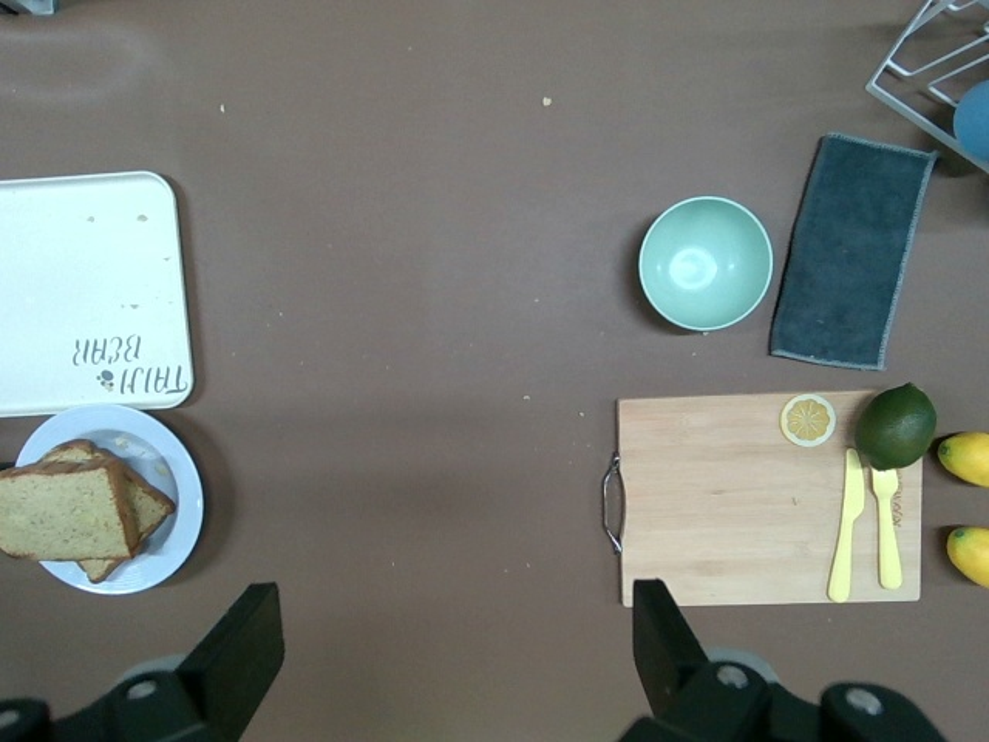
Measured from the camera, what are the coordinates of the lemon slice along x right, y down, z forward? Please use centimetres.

(33.7, 4.8, 64.4)

